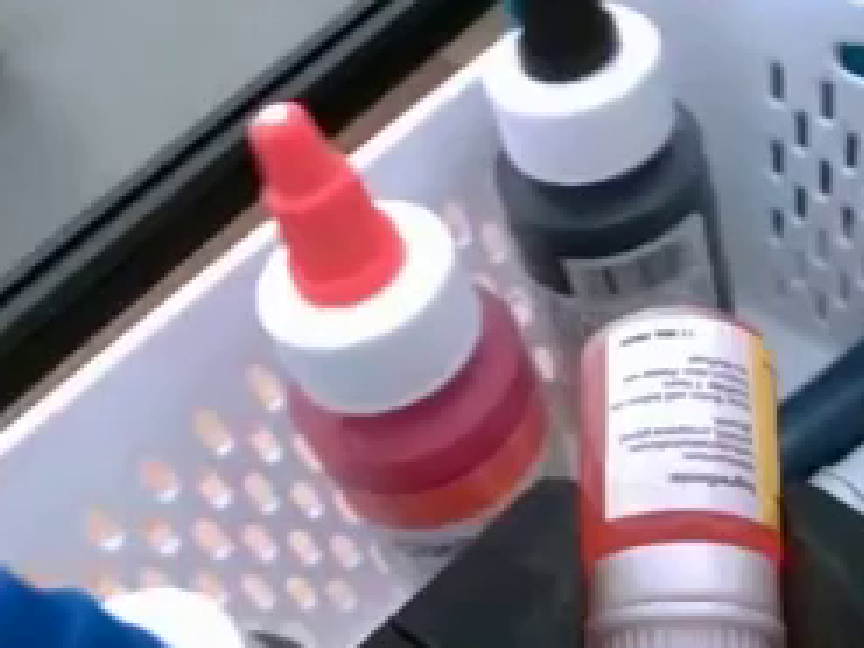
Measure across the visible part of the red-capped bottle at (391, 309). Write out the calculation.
Physical span ≈ 2.6 cm
Opposite edges: (292, 381), (457, 262)
Span in pixels = √((457 − 292)² + (381 − 262)²) = 203 px
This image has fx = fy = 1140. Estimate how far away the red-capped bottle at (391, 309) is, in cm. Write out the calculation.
Distance = focal length × physical span / span in pixels = 1140 × 2.6 / 203 = 14.6 cm
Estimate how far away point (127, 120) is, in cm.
187.6
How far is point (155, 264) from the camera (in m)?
0.308
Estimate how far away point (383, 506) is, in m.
0.162
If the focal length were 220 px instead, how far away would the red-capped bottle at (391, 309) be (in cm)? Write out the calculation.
Distance = focal length × physical span / span in pixels = 220 × 2.6 / 203 = 2.8 cm
